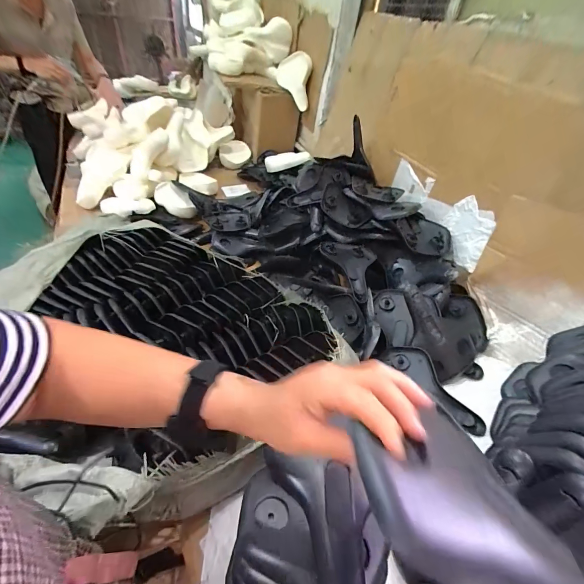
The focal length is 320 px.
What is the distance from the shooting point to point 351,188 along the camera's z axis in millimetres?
1098

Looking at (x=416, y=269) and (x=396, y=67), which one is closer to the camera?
(x=416, y=269)

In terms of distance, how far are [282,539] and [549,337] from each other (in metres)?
0.76

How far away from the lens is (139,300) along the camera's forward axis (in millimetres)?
809

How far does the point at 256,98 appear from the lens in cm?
173.9

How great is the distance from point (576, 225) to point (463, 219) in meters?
0.27

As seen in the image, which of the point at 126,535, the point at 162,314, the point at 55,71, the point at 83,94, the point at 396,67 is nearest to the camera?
the point at 126,535

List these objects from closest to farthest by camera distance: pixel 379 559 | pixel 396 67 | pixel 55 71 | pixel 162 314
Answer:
pixel 379 559
pixel 162 314
pixel 396 67
pixel 55 71

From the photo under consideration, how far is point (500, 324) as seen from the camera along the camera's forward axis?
0.85 metres

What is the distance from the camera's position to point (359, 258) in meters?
1.02

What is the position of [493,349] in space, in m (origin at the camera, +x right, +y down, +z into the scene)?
(0.528, 0.151, 0.845)

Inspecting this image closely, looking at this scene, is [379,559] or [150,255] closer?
[379,559]

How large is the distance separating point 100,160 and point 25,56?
590mm

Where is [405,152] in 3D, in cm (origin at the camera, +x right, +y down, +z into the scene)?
(43.8, -53.6, 124.1)

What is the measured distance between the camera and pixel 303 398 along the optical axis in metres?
0.25

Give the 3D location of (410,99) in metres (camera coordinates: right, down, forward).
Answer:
(0.420, -0.683, 1.141)

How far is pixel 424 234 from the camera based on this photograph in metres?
0.97

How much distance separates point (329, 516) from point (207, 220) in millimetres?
1059

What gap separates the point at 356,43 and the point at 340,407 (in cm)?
179.6

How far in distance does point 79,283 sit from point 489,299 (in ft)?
3.54

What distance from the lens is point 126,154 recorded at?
1.54 m

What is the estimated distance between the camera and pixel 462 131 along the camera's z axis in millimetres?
1058

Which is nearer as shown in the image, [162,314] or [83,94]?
[162,314]
